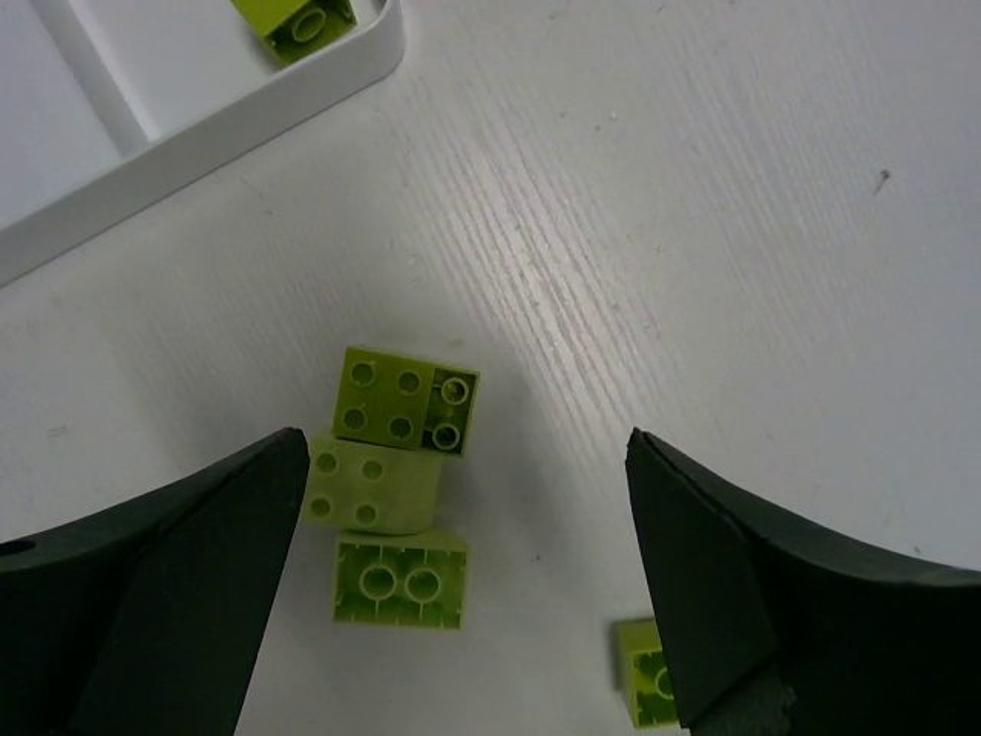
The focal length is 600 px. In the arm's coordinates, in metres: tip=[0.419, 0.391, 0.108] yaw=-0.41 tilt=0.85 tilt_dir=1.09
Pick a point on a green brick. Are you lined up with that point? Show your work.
Green brick: pixel (400, 581)
Going straight down, the gripper lands at: (460, 416)
Offset right in the image ≈ -0.022 m
Offset up in the image ≈ -0.060 m
Image right, in the arm's axes = (cos(yaw), sin(yaw)) = (cos(-0.41), sin(-0.41)) = (0.917, -0.399)
Image up, in the arm's axes = (-sin(yaw), cos(yaw)) = (0.399, 0.917)
Move = offset right × image right + offset up × image up = -0.022 × (0.917, -0.399) + (-0.060) × (0.399, 0.917) = (-0.044, -0.046) m
New position = tip + move = (0.419, 0.391) + (-0.044, -0.046) = (0.375, 0.345) m
Length of the move = √((-0.044)² + (-0.046)²) = 0.064 m
Lined up (within 0.02 m)? 0.064 ≥ 0.02, so no
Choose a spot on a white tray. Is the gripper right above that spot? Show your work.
White tray: pixel (131, 98)
Going straight down, the gripper lands at: (460, 416)
Offset right in the image ≈ -0.118 m
Offset up in the image ≈ 0.112 m
Image right, in the arm's axes = (cos(yaw), sin(yaw)) = (cos(-0.41), sin(-0.41)) = (0.917, -0.399)
Image up, in the arm's axes = (-sin(yaw), cos(yaw)) = (0.399, 0.917)
Move = offset right × image right + offset up × image up = -0.118 × (0.917, -0.399) + 0.112 × (0.399, 0.917) = (-0.064, 0.150) m
New position = tip + move = (0.419, 0.391) + (-0.064, 0.150) = (0.355, 0.541) m
Length of the move = √((-0.064)² + 0.150²) = 0.163 m
Lined up (within 0.02 m)? 0.163 ≥ 0.02, so no
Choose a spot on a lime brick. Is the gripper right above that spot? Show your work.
Lime brick: pixel (376, 489)
Going straight down, the gripper lands at: (460, 416)
Offset right in the image ≈ -0.030 m
Offset up in the image ≈ -0.026 m
Image right, in the arm's axes = (cos(yaw), sin(yaw)) = (cos(-0.41), sin(-0.41)) = (0.917, -0.399)
Image up, in the arm's axes = (-sin(yaw), cos(yaw)) = (0.399, 0.917)
Move = offset right × image right + offset up × image up = -0.030 × (0.917, -0.399) + (-0.026) × (0.399, 0.917) = (-0.038, -0.012) m
New position = tip + move = (0.419, 0.391) + (-0.038, -0.012) = (0.381, 0.379) m
Length of the move = √((-0.038)² + (-0.012)²) = 0.040 m
Lined up (within 0.02 m)? 0.040 ≥ 0.02, so no
